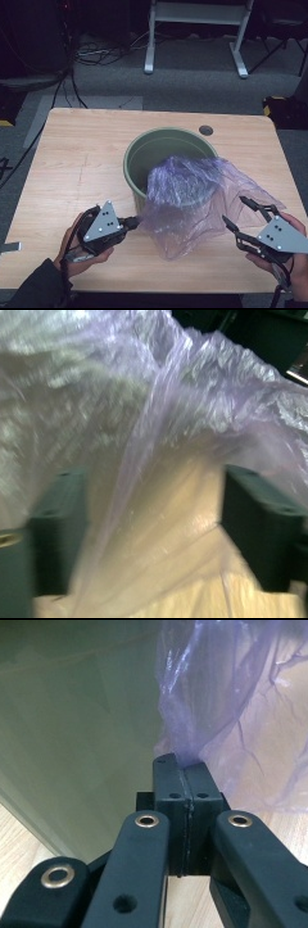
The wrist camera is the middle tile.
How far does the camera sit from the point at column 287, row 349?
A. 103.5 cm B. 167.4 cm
B
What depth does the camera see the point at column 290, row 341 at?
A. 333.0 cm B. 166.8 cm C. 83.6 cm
B
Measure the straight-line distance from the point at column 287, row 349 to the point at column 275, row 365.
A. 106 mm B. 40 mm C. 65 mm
A
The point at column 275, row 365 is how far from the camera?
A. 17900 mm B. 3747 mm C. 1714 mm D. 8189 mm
C
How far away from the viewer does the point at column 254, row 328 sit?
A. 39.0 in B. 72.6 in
B
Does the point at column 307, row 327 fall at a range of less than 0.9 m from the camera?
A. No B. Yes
A
